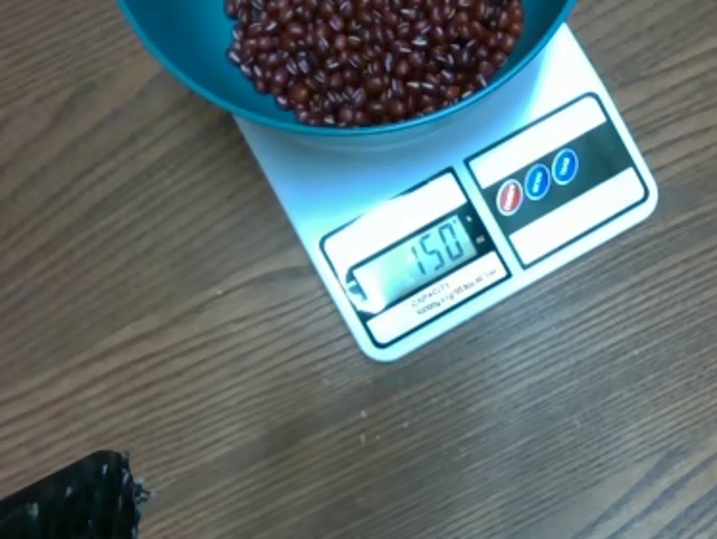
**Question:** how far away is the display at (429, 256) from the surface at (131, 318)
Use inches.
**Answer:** 5.6 in

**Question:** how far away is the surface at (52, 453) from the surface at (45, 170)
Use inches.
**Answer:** 5.2 in

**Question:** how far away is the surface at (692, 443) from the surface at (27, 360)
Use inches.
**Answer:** 12.2 in

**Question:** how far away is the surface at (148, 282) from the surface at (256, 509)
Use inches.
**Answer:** 4.6 in

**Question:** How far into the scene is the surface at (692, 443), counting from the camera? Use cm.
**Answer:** 26.8 cm

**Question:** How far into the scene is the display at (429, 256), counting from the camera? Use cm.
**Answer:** 27.4 cm

